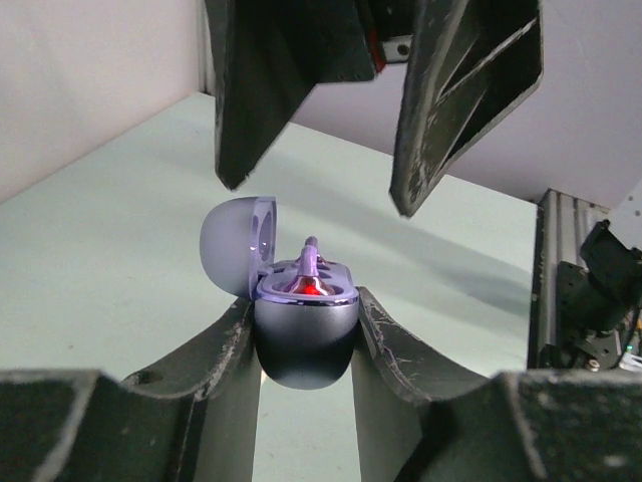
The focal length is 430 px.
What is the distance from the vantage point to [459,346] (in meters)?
0.511

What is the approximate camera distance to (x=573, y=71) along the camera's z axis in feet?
2.218

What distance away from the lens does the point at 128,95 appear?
0.740 metres

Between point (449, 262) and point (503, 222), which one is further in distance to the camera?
point (503, 222)

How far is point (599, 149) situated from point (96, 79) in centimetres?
82.8

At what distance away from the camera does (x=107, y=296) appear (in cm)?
49.2

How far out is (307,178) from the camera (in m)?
0.723

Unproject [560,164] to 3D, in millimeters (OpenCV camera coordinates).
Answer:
(424, -136, 765)

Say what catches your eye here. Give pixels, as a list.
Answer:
- charging case [306, 340]

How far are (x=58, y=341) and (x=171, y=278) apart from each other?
0.444 feet

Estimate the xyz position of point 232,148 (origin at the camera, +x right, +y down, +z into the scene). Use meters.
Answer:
(-0.039, -0.041, 0.188)

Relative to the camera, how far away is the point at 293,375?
0.077 meters

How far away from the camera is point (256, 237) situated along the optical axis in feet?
0.358

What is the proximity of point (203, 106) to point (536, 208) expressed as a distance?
25.83 inches

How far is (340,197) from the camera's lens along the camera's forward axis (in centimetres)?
69.7

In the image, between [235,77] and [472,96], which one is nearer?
[472,96]

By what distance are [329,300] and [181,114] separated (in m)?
0.811

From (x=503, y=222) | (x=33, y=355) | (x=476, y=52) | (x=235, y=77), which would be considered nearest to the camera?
(x=476, y=52)
